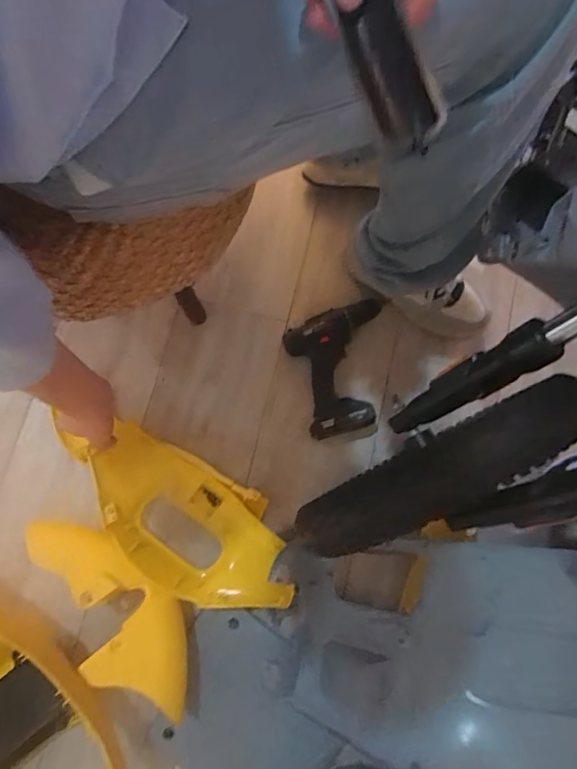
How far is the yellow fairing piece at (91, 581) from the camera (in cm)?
62.5
